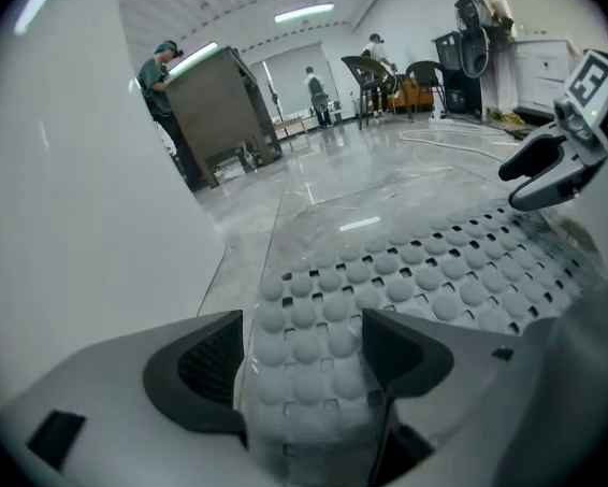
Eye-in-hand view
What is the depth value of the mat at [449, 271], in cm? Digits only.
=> 11.8
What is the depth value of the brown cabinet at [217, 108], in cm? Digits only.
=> 68.0
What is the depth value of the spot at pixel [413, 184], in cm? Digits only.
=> 24.7
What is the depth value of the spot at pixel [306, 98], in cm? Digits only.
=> 360.6
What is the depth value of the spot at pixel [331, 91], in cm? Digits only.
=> 346.1
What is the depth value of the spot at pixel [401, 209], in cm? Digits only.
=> 20.8
